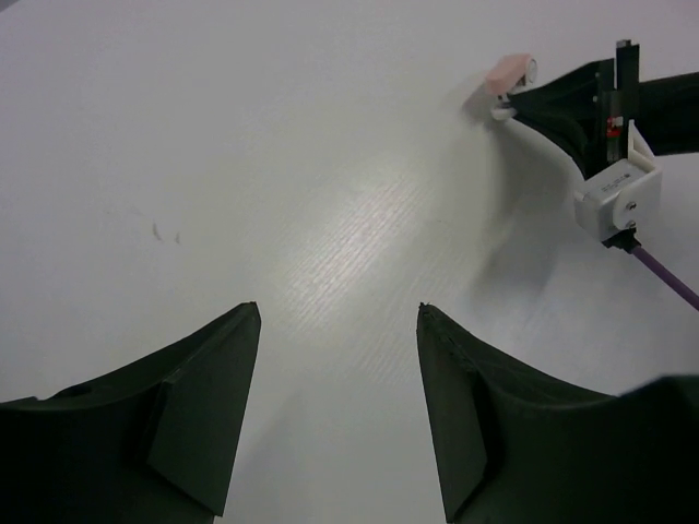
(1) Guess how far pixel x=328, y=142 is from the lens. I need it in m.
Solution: approximately 0.379 metres
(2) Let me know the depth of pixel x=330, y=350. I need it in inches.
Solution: approximately 13.2 inches
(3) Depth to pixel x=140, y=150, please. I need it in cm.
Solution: approximately 34.1 centimetres
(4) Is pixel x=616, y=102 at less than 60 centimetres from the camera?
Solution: yes
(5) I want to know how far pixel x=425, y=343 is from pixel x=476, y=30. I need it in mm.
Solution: approximately 426 millimetres
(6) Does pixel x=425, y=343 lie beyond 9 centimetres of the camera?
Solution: yes
